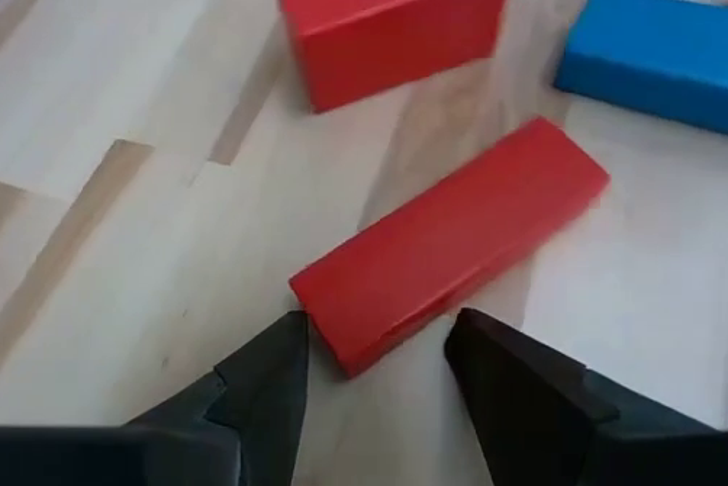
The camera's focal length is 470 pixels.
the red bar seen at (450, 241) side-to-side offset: right 13 mm
